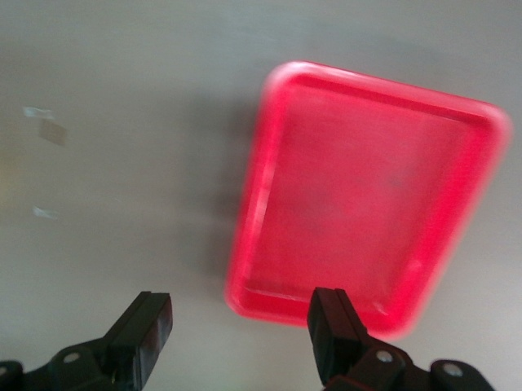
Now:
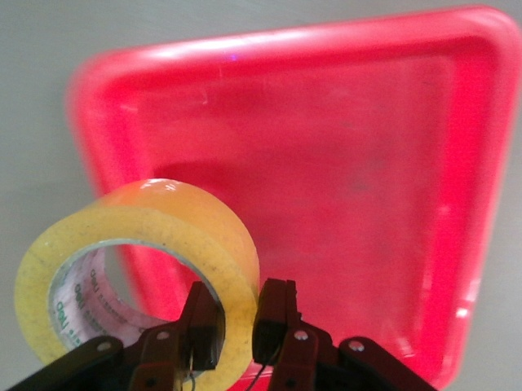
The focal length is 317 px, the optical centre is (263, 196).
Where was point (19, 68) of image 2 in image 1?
[240, 50]
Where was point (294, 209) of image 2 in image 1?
[352, 184]
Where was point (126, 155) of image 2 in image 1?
[277, 117]
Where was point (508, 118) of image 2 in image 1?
[489, 166]
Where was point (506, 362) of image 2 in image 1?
[442, 339]
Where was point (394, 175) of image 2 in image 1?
[416, 182]
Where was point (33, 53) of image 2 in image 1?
[252, 45]
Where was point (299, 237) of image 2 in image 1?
[348, 203]
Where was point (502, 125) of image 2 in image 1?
[485, 169]
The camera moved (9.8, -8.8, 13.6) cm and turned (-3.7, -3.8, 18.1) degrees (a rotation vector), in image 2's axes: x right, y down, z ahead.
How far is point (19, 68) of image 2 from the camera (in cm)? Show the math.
Match in image 1: (240, 50)
Lens distortion: small
Corrected for the turn = (240, 50) rotated by (3.7, 3.8, -18.1) degrees = (212, 38)
Shift in x = 212 - 19 = 193 px
Pixels from centre = 212 - 263 = -51 px
Depth = (focal length * move right - pixels from centre * move ahead) / shift = (317 * 9.8 - (-51) * 13.6) / 193 = (3106.6 - (-693.6)) / 193 = 3800.2 / 193 = 19.7 cm
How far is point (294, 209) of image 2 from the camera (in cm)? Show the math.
Match in image 1: (352, 184)
Lens distortion: small
Corrected for the turn = (352, 184) rotated by (3.7, 3.8, -18.1) degrees = (364, 132)
Shift in y = 132 - 209 = -77 px
Pixels from centre = 132 - 196 = -64 px
Depth = (focal length * move down - pixels from centre * move ahead) / shift = (317 * (-8.8) - (-64) * 13.6) / (-77) = (-2789.6 - (-870.4)) / (-77) = -1919.2 / (-77) = 24.9 cm
